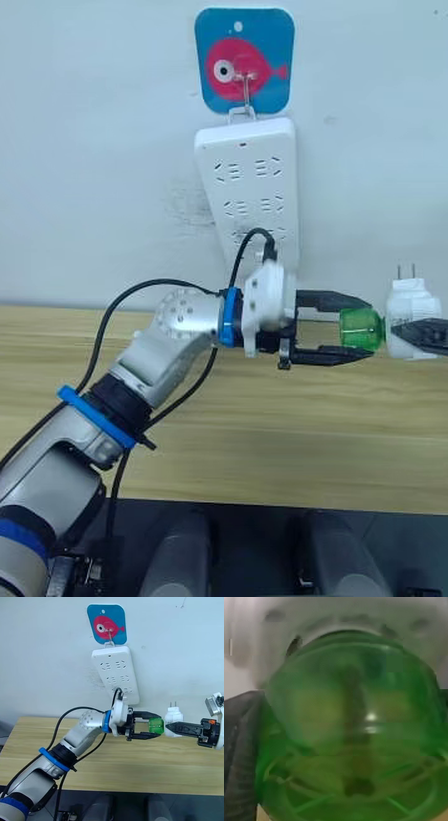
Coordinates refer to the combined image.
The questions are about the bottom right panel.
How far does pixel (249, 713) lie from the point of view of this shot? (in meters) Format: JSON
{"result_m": 0.082}

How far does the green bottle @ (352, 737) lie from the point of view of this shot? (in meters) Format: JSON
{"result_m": 0.072}

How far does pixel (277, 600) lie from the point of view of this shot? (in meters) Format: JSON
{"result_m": 0.093}

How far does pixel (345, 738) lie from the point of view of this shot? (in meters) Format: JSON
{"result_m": 0.072}

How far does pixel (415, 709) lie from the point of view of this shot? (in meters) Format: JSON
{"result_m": 0.078}

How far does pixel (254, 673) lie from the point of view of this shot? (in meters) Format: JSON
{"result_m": 0.112}

